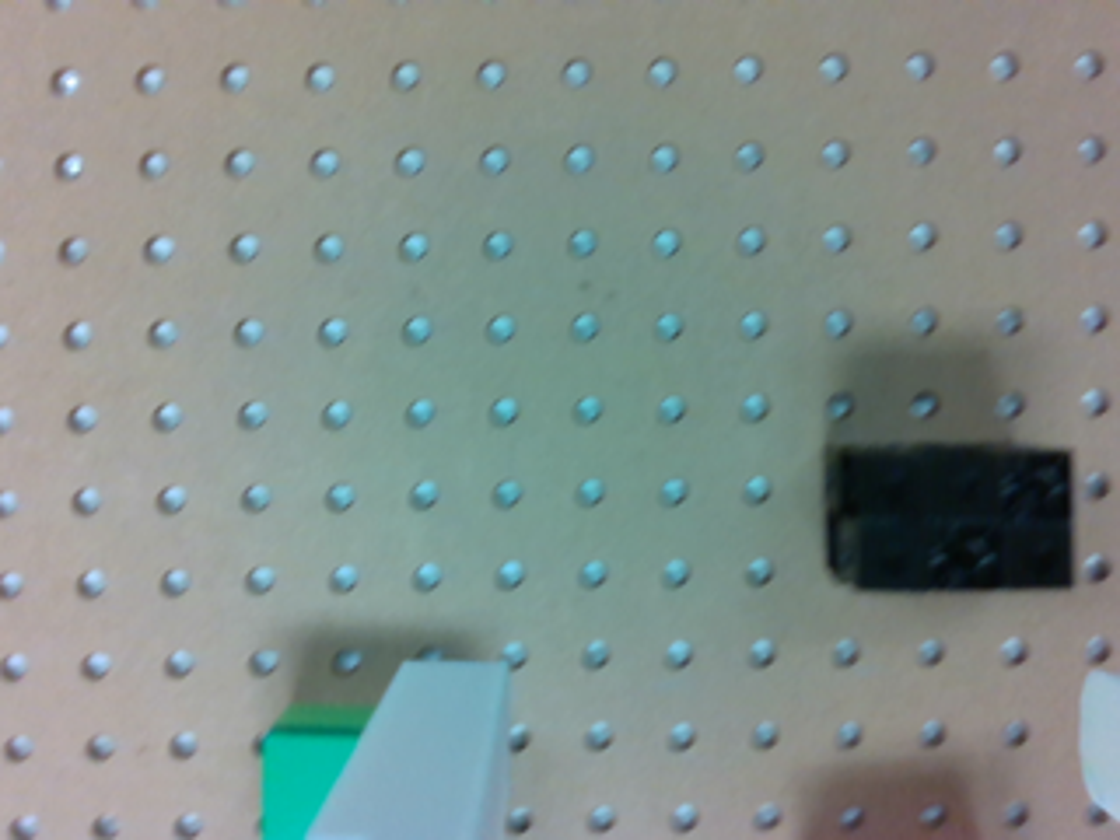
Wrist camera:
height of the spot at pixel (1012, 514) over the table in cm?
3.8 cm
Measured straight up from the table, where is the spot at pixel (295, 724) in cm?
2.1 cm
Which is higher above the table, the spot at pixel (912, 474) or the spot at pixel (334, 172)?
The spot at pixel (912, 474)
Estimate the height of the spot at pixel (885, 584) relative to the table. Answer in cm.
3.8 cm
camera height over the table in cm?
32.4 cm
